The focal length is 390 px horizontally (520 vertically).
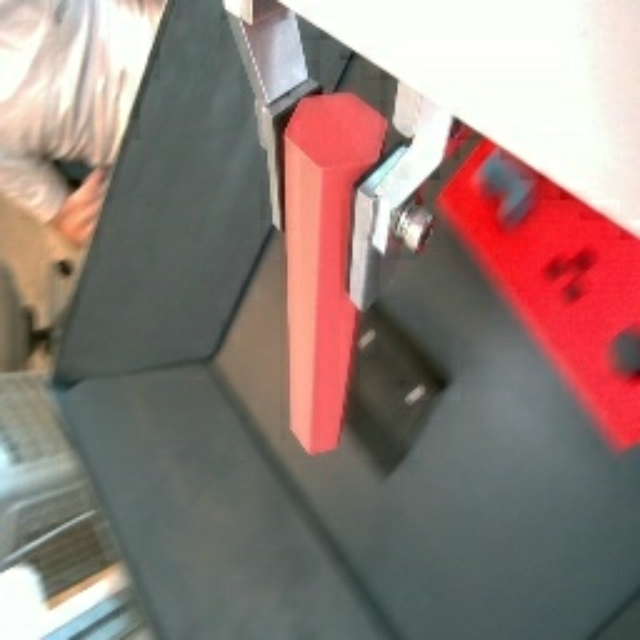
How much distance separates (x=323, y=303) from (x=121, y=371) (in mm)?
551

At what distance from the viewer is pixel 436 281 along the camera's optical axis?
1.443 ft

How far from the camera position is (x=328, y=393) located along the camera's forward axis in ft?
0.627

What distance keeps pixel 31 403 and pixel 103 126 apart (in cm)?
66.7

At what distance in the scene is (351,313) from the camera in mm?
158

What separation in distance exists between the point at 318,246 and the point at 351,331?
0.141ft

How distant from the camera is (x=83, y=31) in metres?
0.756

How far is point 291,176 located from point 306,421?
4.39 inches

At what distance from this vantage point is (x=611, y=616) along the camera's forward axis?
0.355 metres

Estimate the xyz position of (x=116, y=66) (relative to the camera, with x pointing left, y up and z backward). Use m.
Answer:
(0.398, 0.386, -0.783)

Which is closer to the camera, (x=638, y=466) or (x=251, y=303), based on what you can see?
(x=638, y=466)

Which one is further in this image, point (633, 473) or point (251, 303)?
point (251, 303)

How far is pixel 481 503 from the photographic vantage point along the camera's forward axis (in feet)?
1.353

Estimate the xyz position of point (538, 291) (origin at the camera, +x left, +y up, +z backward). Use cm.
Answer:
(-20.1, 1.9, -34.5)

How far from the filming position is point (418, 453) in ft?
1.469

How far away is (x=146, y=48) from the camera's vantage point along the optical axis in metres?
0.815

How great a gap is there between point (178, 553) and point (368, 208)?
19.34 inches

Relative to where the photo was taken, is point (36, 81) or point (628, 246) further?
point (36, 81)

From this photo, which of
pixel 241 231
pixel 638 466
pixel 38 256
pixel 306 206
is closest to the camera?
pixel 306 206

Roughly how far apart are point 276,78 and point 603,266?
31.9cm

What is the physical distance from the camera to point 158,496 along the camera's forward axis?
0.524 meters

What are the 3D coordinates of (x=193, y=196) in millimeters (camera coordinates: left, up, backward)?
(162, 127, -530)

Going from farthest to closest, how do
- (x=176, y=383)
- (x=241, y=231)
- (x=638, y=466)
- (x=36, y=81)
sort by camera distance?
(x=36, y=81) → (x=176, y=383) → (x=241, y=231) → (x=638, y=466)
